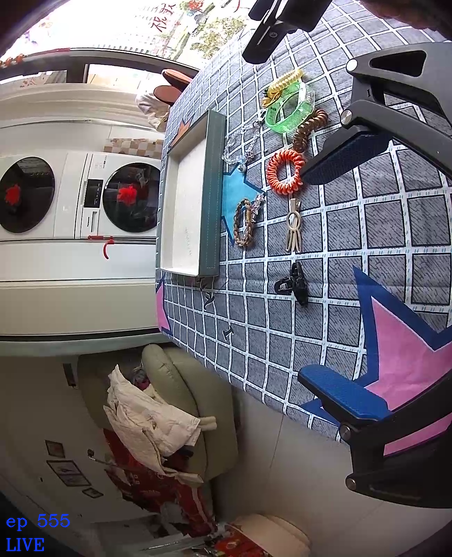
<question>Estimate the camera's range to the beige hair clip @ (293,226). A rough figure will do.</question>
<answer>21 centimetres.</answer>
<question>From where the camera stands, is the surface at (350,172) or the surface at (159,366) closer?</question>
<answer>The surface at (350,172).</answer>
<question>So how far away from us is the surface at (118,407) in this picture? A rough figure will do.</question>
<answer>92 centimetres.</answer>
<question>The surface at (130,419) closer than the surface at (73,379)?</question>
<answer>Yes.</answer>
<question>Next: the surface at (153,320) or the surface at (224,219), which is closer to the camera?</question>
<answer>The surface at (224,219).</answer>
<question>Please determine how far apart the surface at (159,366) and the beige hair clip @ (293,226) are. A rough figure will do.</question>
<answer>94 centimetres.</answer>
